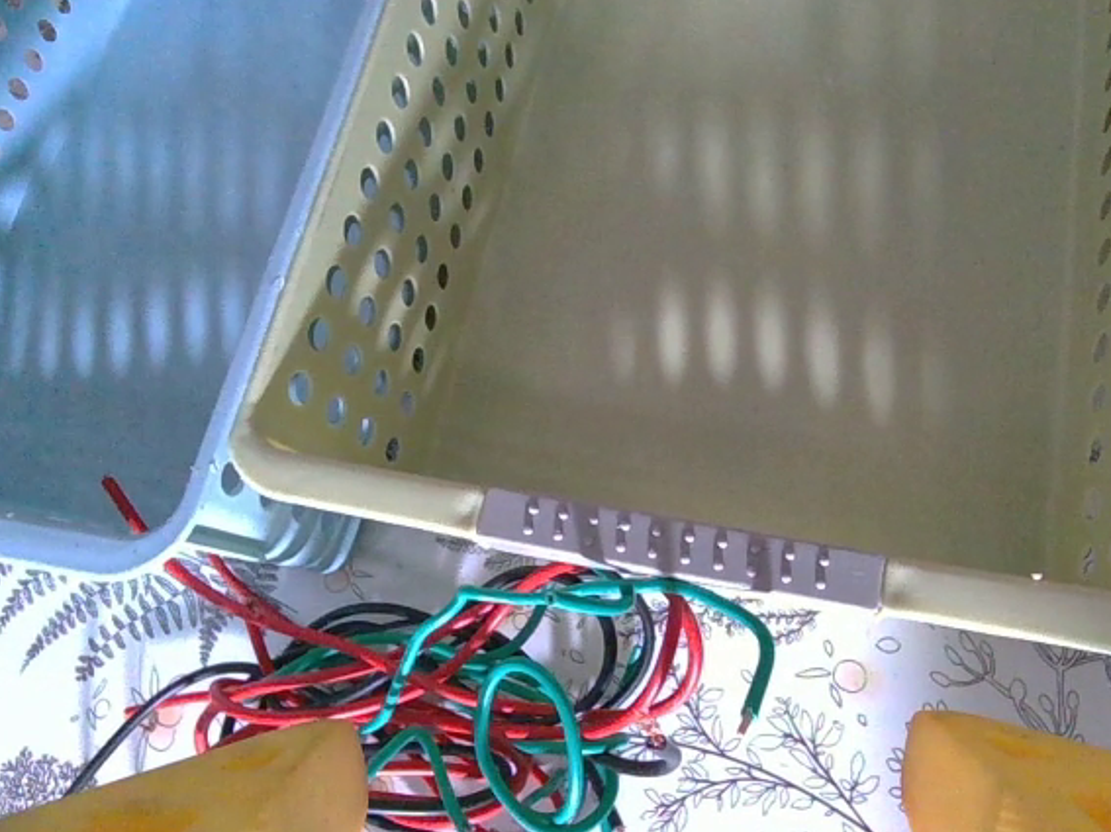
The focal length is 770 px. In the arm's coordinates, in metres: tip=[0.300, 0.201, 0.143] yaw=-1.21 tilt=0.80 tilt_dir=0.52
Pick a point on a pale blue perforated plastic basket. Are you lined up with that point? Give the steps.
Pale blue perforated plastic basket: at (163, 126)
Spot straight below the gripper: (706, 743)
Error right in the image ≈ -0.209 m
Error up in the image ≈ 0.242 m
Image right, in the arm's axes = (cos(yaw), sin(yaw)) = (cos(-1.21), sin(-1.21)) = (0.353, -0.936)
Image up, in the arm's axes = (-sin(yaw), cos(yaw)) = (0.936, 0.353)
Move = error right × image right + error up × image up = -0.209 × (0.353, -0.936) + 0.242 × (0.936, 0.353) = (0.153, 0.281) m
Target = tip + move = (0.300, 0.201) + (0.153, 0.281) = (0.453, 0.482) m
Length of the move = √(0.153² + 0.281²) = 0.320 m
Lined up (within 0.02 m)? 0.320 ≥ 0.02, so no
